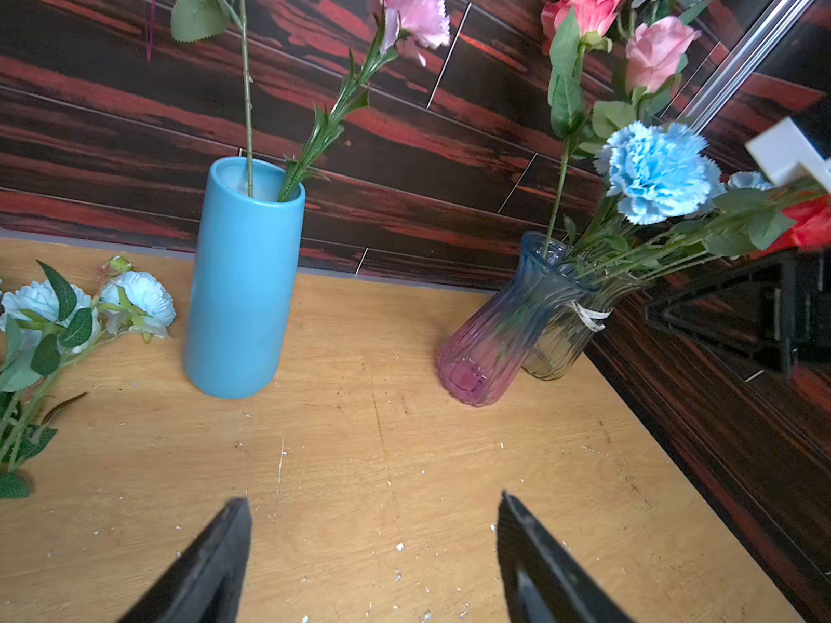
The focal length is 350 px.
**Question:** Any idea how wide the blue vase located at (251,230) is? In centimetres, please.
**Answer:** 8.2 centimetres wide.

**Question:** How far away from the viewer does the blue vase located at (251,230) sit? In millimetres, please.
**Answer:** 261 millimetres or so.

